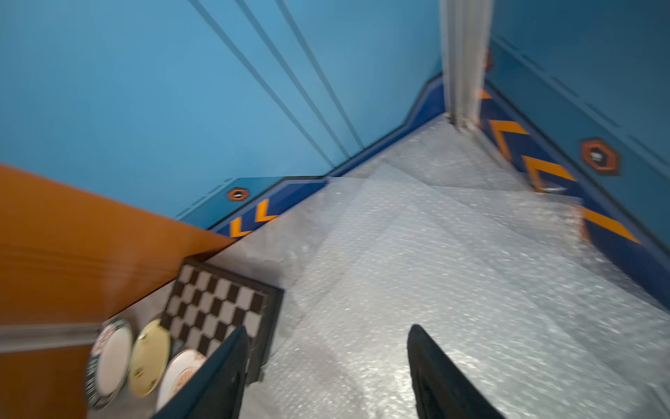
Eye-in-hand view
What depth would a depth sensor at the camera report for the point at column 528, row 82? Say it as you would aloud.
=> two hundred seventy-three millimetres
Depth comparison between the point at column 314, row 306 and the sheets at column 434, row 271: which is farther?
=> the point at column 314, row 306
Determine the distance from the point at column 314, row 306 to the sheets at column 434, row 271. Say it as you would aloud.
=> two hundred twenty-three millimetres
Is the point at column 436, row 307 further away from the camera than the point at column 198, row 74? Answer yes or no.
=> yes
Which is further off, the point at column 555, row 178 or the point at column 438, row 108?
=> the point at column 438, row 108
I want to know how far the point at column 526, row 238 is from the camera. Say it as you would aloud.
=> three hundred twenty-two millimetres
Calculate the distance from the point at column 436, row 307 to the point at column 555, row 178. Say it as you would aloud.
=> two hundred twenty-eight millimetres
